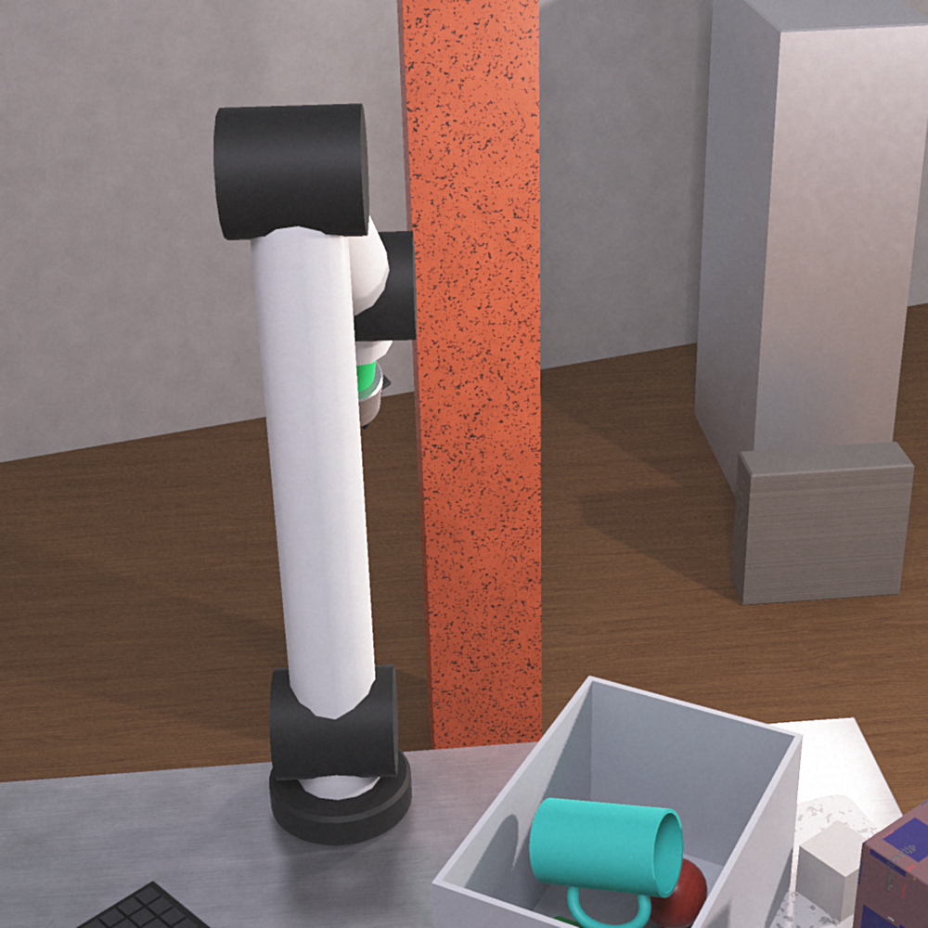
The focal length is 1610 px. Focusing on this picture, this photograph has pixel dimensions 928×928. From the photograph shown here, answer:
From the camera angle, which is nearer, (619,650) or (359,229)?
(359,229)

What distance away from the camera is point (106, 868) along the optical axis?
1507 millimetres

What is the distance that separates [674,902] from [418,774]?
13.10 inches

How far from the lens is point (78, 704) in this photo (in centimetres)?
303.0

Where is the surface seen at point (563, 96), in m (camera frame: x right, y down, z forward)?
(0.246, -0.907, 3.989)

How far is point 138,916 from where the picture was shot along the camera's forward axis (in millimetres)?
1426

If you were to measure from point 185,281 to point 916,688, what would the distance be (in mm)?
1938

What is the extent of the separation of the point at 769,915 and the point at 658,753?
0.169 meters

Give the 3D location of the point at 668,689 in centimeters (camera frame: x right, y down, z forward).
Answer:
(38.3, 42.3, 302.3)

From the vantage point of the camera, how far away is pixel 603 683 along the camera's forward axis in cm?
145.6

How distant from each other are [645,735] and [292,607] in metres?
0.338

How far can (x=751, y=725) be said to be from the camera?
1398mm

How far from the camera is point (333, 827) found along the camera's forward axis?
151.1cm

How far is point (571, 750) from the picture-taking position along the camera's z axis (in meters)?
1.445

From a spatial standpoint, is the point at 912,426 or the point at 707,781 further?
the point at 912,426

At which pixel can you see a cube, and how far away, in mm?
(831,870), 1408 mm

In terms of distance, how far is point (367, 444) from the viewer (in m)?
3.945

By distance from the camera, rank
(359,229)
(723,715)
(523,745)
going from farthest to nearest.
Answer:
1. (523,745)
2. (723,715)
3. (359,229)
